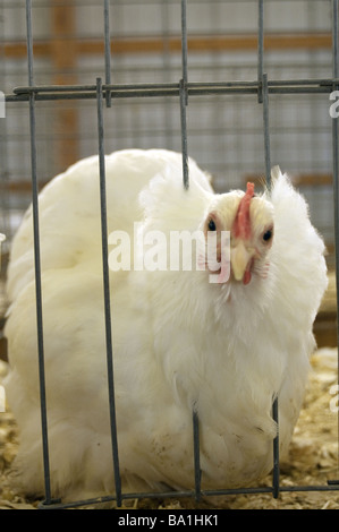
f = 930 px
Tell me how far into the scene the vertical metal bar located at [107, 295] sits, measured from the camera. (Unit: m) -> 0.546
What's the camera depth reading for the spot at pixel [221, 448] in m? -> 0.579
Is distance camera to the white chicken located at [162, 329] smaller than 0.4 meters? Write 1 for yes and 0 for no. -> 0
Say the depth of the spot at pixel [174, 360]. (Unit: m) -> 0.564
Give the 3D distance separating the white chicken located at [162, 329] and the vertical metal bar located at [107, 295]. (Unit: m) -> 0.044
